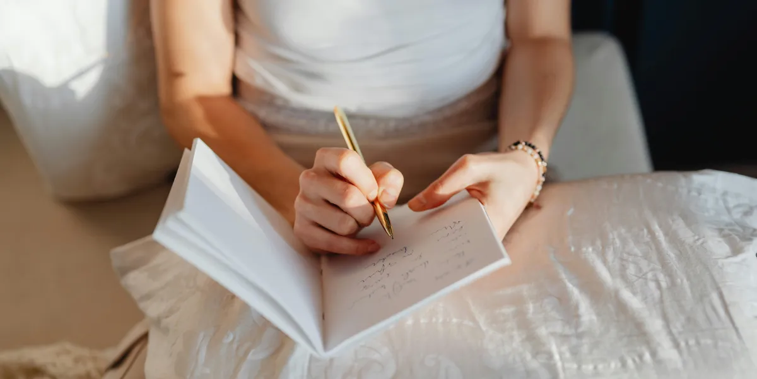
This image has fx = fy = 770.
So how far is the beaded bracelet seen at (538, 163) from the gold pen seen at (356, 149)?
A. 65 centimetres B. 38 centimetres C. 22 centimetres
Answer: C
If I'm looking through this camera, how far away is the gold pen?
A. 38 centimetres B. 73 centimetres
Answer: B
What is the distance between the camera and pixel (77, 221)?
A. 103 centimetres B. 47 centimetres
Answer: A
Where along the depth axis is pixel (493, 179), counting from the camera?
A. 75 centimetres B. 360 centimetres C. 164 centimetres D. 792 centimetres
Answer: A
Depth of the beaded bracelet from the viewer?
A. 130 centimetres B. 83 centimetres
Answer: B
